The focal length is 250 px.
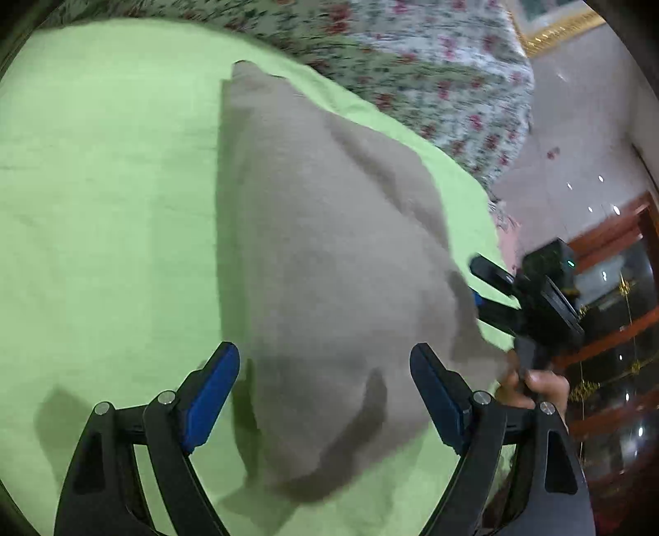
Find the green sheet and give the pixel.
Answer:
(103, 206)

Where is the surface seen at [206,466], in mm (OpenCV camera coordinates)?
(-61, 97, 93)

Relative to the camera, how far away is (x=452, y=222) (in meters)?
0.39

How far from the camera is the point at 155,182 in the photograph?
0.12m

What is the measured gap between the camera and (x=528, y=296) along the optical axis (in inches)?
6.17

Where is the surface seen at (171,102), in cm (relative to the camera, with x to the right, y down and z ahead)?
(-11.7, -13.3, 13.2)

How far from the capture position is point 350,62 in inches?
10.04

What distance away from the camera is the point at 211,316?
0.400 ft

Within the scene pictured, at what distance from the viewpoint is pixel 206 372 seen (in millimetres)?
80

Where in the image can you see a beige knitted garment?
[330, 268]

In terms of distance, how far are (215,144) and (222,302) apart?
4.58 inches

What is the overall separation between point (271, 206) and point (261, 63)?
0.21 m

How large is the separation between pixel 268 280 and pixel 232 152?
95 millimetres

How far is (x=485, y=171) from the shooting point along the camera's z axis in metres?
0.59

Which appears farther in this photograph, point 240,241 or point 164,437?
point 240,241

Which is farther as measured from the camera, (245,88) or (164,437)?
(245,88)

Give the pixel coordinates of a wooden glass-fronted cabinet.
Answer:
(618, 309)

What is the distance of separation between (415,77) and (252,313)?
0.42 meters

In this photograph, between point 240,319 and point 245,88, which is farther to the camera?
point 245,88

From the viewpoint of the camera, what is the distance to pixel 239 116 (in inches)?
5.99
